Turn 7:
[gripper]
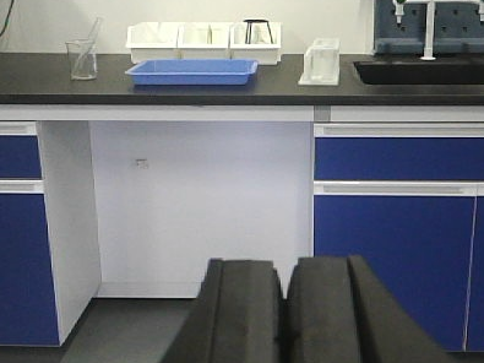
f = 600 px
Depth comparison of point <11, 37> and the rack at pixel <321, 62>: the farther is point <11, 37>.
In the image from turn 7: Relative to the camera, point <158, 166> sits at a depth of 1.88 m.
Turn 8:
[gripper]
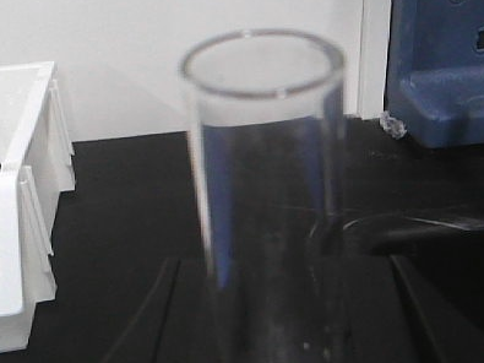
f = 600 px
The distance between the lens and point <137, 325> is 0.10 m.
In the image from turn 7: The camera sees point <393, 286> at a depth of 1.53 m.
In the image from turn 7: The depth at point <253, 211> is 1.90 m.
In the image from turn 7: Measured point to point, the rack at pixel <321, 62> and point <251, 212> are 0.59 m apart.
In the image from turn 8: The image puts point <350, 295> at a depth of 0.10 m.
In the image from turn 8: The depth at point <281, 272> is 0.09 m.
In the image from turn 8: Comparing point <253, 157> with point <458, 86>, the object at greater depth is point <458, 86>.
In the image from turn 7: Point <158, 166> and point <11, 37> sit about 0.78 m from each other.
